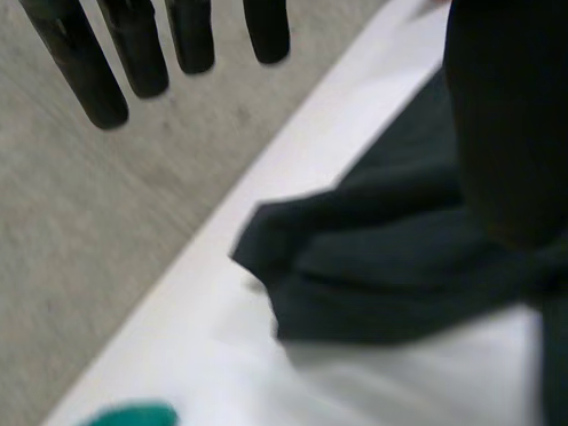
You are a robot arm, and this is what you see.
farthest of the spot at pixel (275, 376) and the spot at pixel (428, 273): the spot at pixel (275, 376)
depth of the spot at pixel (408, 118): 455 mm
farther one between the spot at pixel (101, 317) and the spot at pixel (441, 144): the spot at pixel (101, 317)
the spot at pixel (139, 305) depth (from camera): 677 mm
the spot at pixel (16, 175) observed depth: 592 mm
